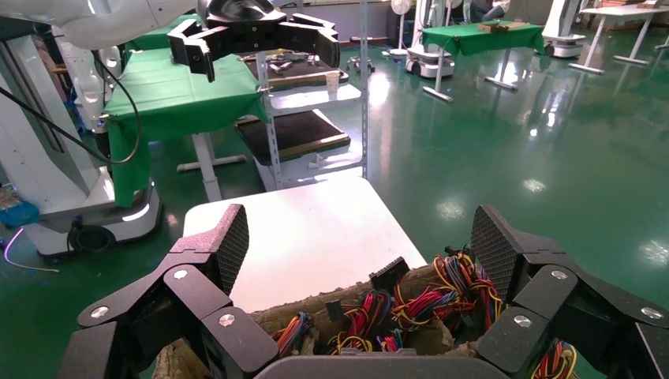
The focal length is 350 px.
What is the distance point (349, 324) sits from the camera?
16.61 inches

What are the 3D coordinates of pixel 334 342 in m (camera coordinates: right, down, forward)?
(-0.003, 0.187, 0.431)

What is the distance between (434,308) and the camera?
0.390 metres

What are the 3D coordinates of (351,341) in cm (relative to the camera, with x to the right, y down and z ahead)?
(1.6, 16.4, 38.0)

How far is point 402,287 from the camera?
1.396ft

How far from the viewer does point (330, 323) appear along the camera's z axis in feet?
1.387

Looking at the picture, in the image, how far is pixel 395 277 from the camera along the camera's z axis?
42.9 cm

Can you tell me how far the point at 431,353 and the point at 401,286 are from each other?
0.269 ft

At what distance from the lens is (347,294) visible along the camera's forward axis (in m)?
0.422

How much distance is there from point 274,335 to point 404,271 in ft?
0.570

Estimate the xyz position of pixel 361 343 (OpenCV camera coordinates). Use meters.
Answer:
(0.027, 0.163, 0.374)

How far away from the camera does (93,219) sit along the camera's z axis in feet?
5.640

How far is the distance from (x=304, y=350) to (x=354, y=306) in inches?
3.09

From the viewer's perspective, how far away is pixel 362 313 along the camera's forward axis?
398 mm

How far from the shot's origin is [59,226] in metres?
1.675

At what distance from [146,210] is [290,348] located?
174.3cm
